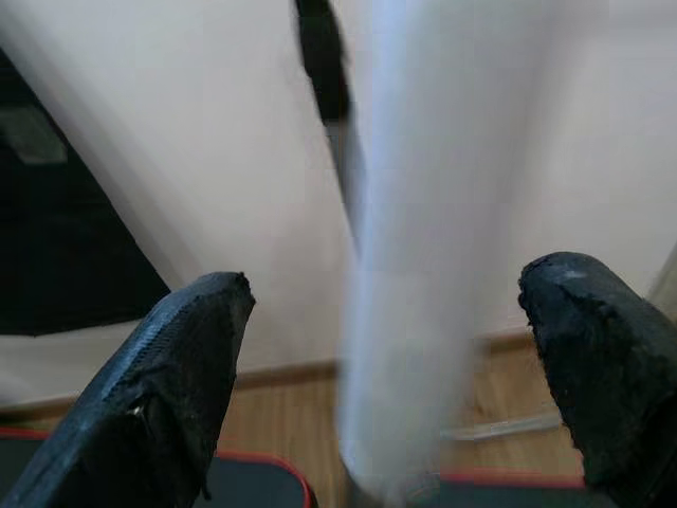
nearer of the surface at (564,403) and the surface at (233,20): The surface at (564,403).
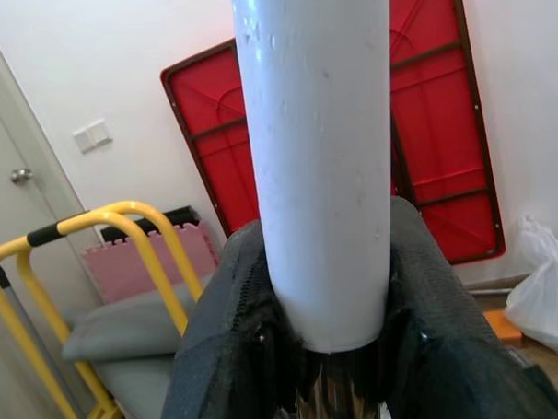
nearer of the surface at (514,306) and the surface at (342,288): The surface at (342,288).
